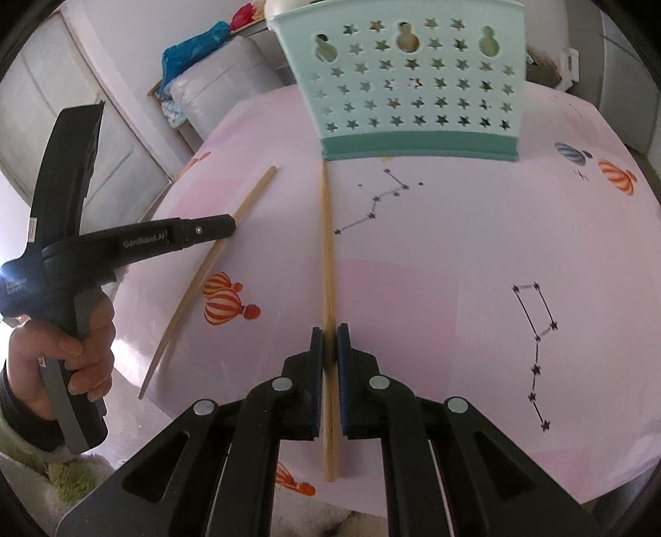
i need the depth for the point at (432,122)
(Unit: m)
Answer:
0.163 meters
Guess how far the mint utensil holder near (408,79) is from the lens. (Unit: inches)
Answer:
5.4 inches
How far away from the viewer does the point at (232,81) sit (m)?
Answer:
0.743 meters
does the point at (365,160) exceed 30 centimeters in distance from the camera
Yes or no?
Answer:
no
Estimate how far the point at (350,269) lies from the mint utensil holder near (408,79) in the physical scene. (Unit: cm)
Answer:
14.5 centimeters
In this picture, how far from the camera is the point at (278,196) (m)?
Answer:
0.210 meters
